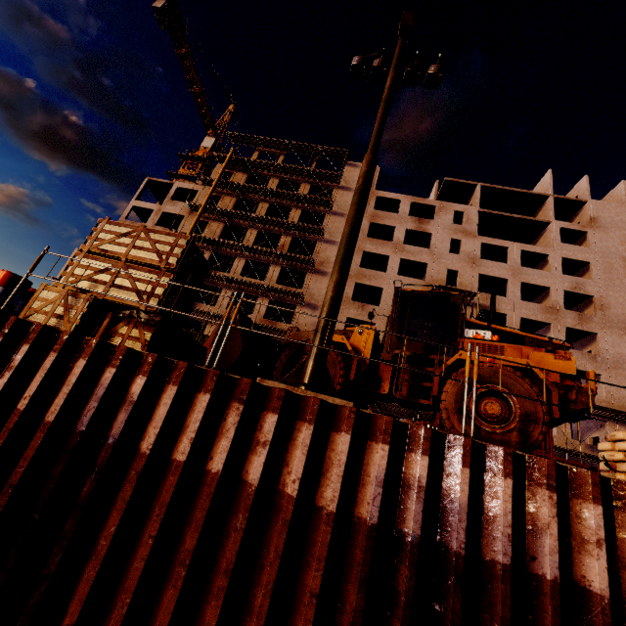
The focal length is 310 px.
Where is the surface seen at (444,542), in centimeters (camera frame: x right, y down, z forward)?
(154, 269, 366)

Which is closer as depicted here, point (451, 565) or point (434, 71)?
point (451, 565)

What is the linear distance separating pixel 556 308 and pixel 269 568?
1415 inches

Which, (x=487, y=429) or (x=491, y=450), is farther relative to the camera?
(x=487, y=429)

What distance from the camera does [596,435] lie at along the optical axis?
27234mm

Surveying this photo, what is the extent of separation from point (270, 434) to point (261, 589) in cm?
161

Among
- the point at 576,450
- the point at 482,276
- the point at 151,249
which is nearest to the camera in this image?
the point at 151,249

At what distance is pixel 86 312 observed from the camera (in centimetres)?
595

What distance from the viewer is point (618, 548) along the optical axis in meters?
3.62

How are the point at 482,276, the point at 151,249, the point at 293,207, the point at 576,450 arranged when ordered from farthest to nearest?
1. the point at 293,207
2. the point at 482,276
3. the point at 576,450
4. the point at 151,249

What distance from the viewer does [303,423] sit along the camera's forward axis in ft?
13.8

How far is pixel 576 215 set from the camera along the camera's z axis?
37.0 metres

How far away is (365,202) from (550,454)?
19899 millimetres

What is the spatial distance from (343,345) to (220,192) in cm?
3518

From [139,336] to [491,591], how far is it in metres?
6.43

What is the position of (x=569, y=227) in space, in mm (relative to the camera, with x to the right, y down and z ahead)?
(27839, -9280, 33938)

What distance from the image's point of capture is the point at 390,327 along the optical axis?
8.68 m

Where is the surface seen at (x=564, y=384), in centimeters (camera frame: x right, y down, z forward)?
(521, 149, 648)

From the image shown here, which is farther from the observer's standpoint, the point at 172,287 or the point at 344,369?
the point at 344,369

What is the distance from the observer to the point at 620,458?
20.9 ft

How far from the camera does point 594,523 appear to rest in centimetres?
361

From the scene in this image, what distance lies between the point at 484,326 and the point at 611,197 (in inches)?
1791

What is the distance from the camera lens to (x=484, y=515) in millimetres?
3791
